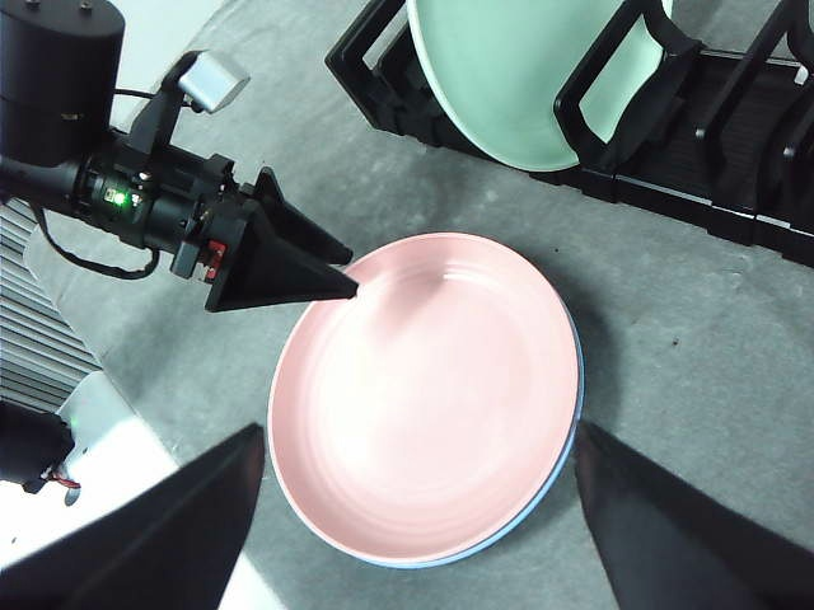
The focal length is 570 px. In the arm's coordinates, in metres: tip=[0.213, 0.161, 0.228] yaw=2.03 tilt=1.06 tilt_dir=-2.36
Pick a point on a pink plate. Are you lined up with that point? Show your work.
Pink plate: at (427, 394)
Where the gripper would land if lowered vertically: (629, 585)
Offset right in the picture ~ -0.097 m
Offset up in the picture ~ 0.113 m
Picture right, in the arm's axes = (cos(yaw), sin(yaw)) = (cos(2.03), sin(2.03)) = (-0.443, 0.896)
Picture up, in the arm's axes = (-sin(yaw), cos(yaw)) = (-0.896, -0.443)
Move = offset right * picture right + offset up * picture up = -0.097 * (-0.443, 0.896) + 0.113 * (-0.896, -0.443) = (-0.058, -0.137) m
Goal = tip + move = (0.213, 0.161) + (-0.058, -0.137) = (0.155, 0.024) m
Distance to move = sqrt((-0.058)**2 + (-0.137)**2) = 0.149 m
Lined up (within 0.02 m)? 0.149 >= 0.02, so no
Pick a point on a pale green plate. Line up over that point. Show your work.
Pale green plate: at (499, 57)
Where the gripper would land if lowered vertically: (629, 585)
Offset right in the picture ~ 0.003 m
Offset up in the picture ~ 0.266 m
Picture right, in the arm's axes = (cos(yaw), sin(yaw)) = (cos(2.03), sin(2.03)) = (-0.443, 0.896)
Picture up, in the arm's axes = (-sin(yaw), cos(yaw)) = (-0.896, -0.443)
Move = offset right * picture right + offset up * picture up = 0.003 * (-0.443, 0.896) + 0.266 * (-0.896, -0.443) = (-0.240, -0.115) m
Goal = tip + move = (0.213, 0.161) + (-0.240, -0.115) = (-0.027, 0.046) m
Distance to move = sqrt((-0.240)**2 + (-0.115)**2) = 0.266 m
Lined up to begin with (within 0.02 m)? 0.266 >= 0.02, so no
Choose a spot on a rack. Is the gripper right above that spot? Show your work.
Rack: at (710, 145)
Where the gripper would land if lowered vertically: (629, 585)
Offset right in the picture ~ 0.091 m
Offset up in the picture ~ 0.179 m
Picture right, in the arm's axes = (cos(yaw), sin(yaw)) = (cos(2.03), sin(2.03)) = (-0.443, 0.896)
Picture up, in the arm's axes = (-sin(yaw), cos(yaw)) = (-0.896, -0.443)
Move = offset right * picture right + offset up * picture up = 0.091 * (-0.443, 0.896) + 0.179 * (-0.896, -0.443) = (-0.201, 0.002) m
Goal = tip + move = (0.213, 0.161) + (-0.201, 0.002) = (0.012, 0.163) m
Distance to move = sqrt((-0.201)**2 + 0.002**2) = 0.201 m
Lined up (within 0.02 m)? 0.201 >= 0.02, so no
